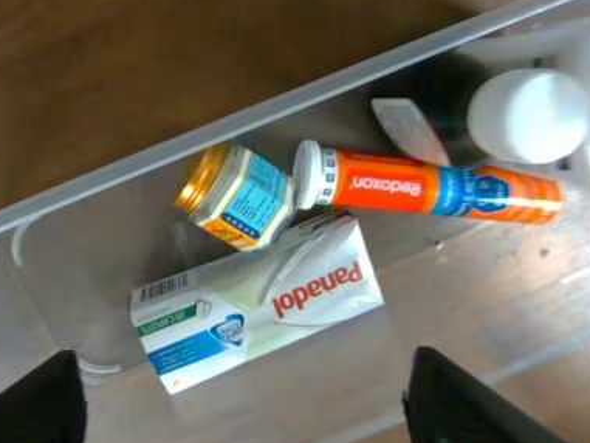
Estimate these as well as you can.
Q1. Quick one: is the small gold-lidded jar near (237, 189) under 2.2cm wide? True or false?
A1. False

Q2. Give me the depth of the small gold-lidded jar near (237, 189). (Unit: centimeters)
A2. ~22.9cm

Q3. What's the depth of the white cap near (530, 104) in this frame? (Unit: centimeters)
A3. ~15.5cm

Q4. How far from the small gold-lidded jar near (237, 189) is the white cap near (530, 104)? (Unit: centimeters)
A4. ~12.1cm

